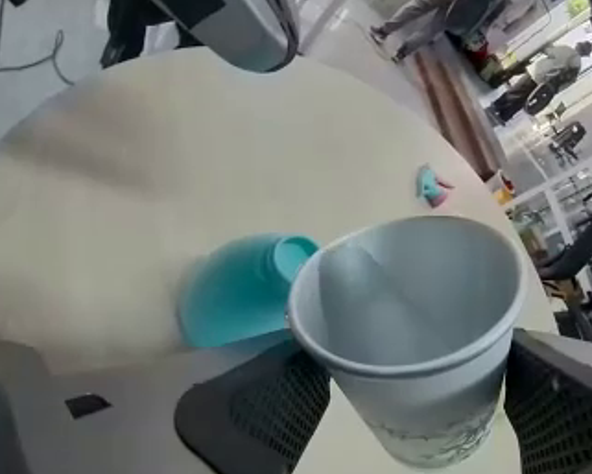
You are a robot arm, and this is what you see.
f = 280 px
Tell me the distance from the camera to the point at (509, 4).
87.4 inches from the camera.
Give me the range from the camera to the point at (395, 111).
19.5 inches, roughly.
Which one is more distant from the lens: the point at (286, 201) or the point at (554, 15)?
The point at (554, 15) lies farther out.
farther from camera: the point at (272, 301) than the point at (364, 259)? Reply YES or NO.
YES
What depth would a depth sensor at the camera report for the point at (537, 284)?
Maybe 20.7 inches.
